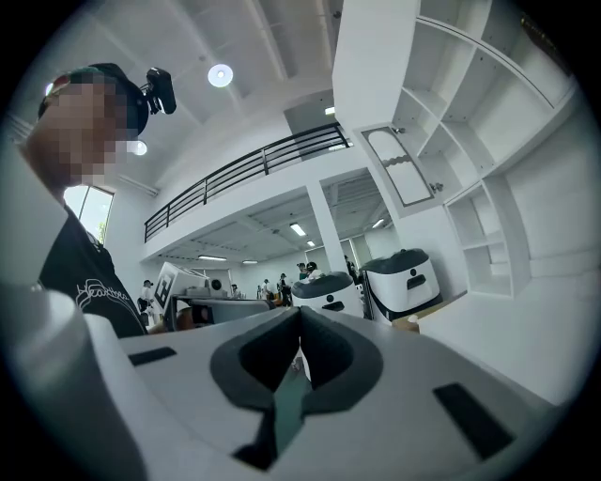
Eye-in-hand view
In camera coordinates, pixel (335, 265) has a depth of 1.72 meters.
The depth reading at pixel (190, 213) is 2.69 meters.
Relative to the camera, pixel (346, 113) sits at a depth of 1.72 meters.
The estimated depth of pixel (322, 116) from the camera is 2.98 meters.
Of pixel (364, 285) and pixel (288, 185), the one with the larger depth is pixel (288, 185).
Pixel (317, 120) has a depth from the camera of 2.99 meters.
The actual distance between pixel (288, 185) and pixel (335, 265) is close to 1.39 meters.
